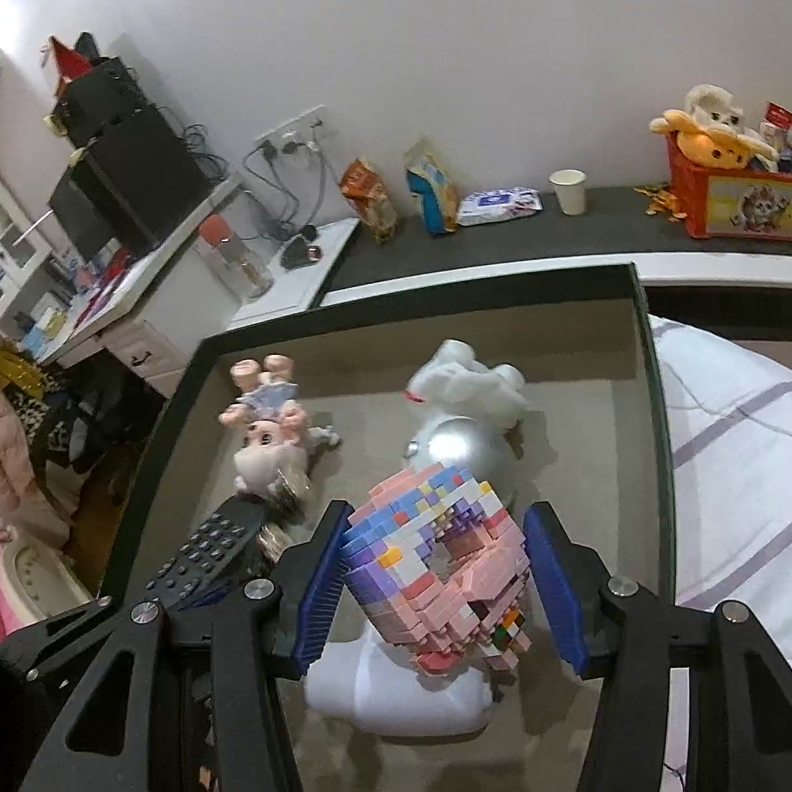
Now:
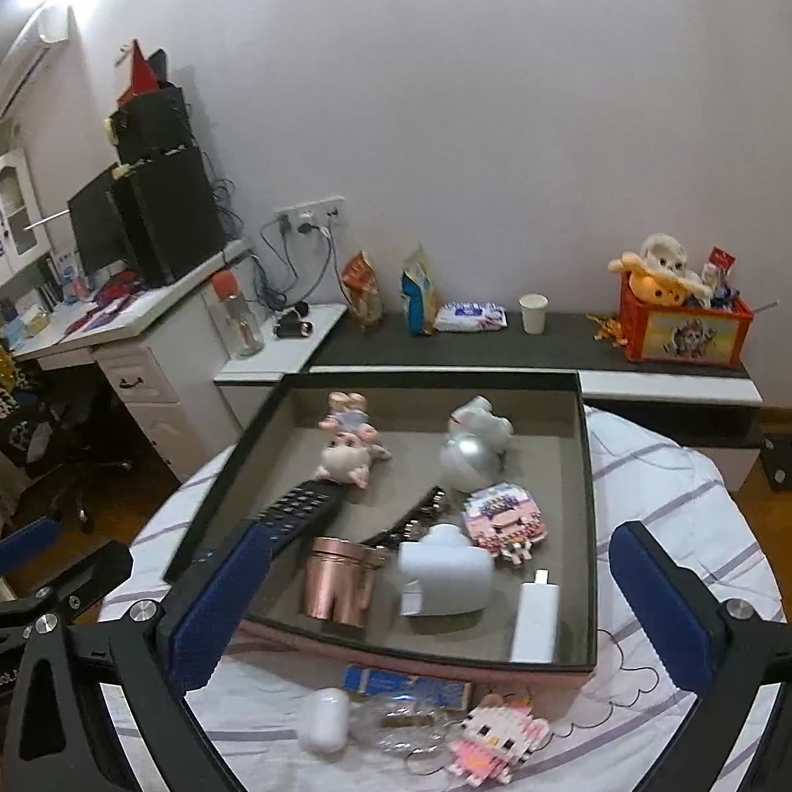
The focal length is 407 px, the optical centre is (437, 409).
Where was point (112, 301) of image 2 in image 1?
[110, 281]
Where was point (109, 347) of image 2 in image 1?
[110, 330]
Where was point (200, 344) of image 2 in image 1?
[205, 297]
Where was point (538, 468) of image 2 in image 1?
[578, 445]
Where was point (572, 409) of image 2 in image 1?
[629, 327]
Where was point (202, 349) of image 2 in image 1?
[209, 302]
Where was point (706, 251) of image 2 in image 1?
[760, 108]
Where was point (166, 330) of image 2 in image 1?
[161, 296]
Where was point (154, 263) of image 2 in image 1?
[137, 232]
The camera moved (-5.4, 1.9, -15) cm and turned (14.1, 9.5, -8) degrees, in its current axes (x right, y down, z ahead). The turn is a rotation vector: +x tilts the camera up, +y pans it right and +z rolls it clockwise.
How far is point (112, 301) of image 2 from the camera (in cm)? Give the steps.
Match in image 1: (110, 281)
Lens distortion: too large to triangulate
Depth by eye ≈ 97.5 cm
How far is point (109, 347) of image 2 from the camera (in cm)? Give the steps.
Match in image 1: (110, 330)
Lens distortion: too large to triangulate
Depth by eye ≈ 83.2 cm
